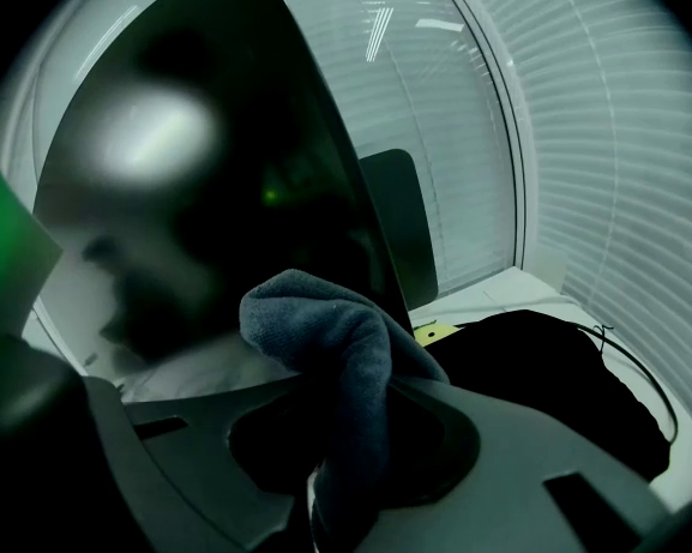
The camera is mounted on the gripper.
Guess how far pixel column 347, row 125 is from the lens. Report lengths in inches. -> 8.6 in
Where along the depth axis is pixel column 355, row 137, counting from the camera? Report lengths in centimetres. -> 22.8 cm
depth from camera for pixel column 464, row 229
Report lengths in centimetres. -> 29.2 cm
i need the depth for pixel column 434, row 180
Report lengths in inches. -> 10.0 in
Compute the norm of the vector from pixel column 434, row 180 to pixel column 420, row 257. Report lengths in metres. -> 0.132 m
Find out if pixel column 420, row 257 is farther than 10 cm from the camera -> yes
